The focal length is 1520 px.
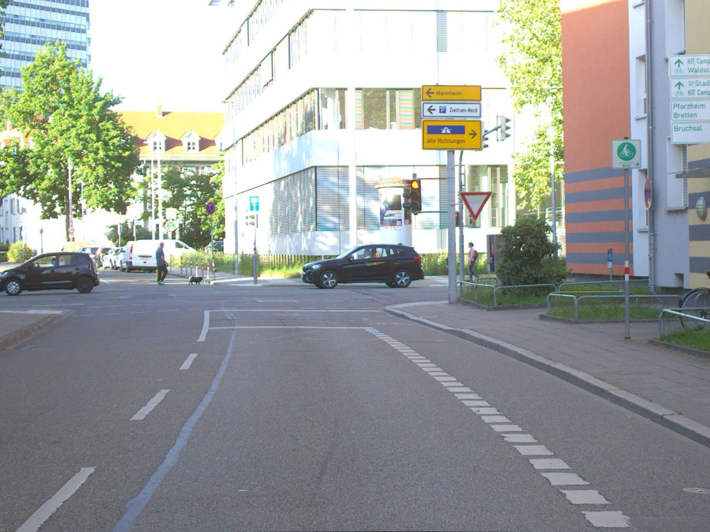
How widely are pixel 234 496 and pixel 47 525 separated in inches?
47.3

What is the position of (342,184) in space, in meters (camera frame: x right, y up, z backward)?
(-0.62, 3.89, -73.09)

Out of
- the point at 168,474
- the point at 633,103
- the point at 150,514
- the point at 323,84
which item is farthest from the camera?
the point at 323,84

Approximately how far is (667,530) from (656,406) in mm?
6035

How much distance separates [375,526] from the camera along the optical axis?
822 centimetres

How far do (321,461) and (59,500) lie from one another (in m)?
2.02

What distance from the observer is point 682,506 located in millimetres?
8685

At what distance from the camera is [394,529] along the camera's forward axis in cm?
805

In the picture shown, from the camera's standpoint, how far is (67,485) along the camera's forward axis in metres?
9.79

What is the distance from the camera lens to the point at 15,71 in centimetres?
6104

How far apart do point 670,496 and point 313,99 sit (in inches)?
2744

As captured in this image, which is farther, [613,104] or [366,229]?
[366,229]

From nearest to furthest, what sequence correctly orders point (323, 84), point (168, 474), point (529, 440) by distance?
point (168, 474), point (529, 440), point (323, 84)

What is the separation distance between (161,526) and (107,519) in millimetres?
415

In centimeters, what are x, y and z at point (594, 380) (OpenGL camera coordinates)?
(260, -123, -1645)

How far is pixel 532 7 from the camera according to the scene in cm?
6195

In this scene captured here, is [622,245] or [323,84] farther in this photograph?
[323,84]

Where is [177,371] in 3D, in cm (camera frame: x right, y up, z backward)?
(-221, -130, -1898)

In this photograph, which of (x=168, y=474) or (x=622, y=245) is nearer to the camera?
(x=168, y=474)

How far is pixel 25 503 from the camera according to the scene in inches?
360

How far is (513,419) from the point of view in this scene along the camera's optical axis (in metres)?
13.3

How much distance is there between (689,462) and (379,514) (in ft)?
10.2

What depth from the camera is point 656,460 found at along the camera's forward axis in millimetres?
10728
